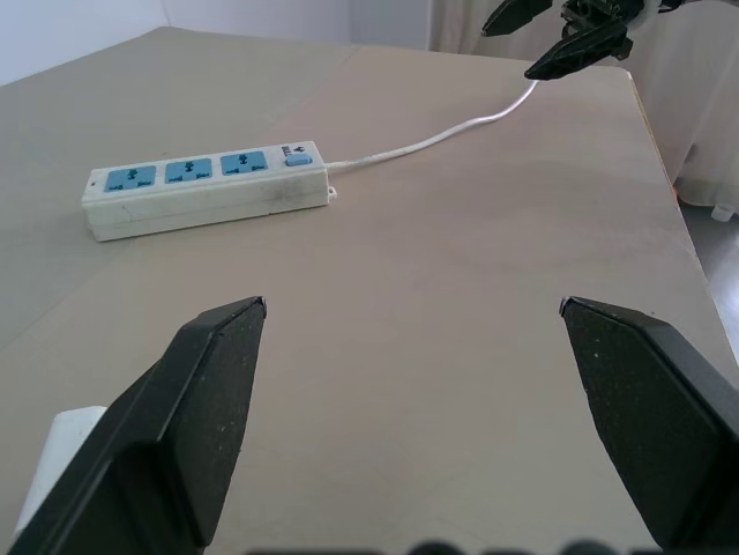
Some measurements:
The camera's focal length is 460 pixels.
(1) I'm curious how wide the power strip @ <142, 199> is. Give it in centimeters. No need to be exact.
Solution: 5cm
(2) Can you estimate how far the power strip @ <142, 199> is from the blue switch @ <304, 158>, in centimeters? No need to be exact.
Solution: 12cm
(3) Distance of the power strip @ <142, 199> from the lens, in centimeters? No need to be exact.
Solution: 32cm
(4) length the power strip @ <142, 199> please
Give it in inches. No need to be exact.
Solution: 7in
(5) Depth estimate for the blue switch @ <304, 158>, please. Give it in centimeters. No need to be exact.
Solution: 35cm
